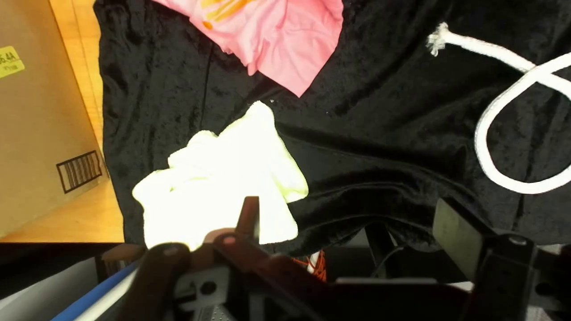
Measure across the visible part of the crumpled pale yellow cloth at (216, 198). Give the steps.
Physical span ≈ 24.7 cm
Edge pixels: (143, 234), (294, 160)
Span in the image = √((294 - 143)² + (234 - 160)²) = 168 px
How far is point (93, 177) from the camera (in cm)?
46.2
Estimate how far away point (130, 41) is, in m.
0.433
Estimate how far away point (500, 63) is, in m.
0.396
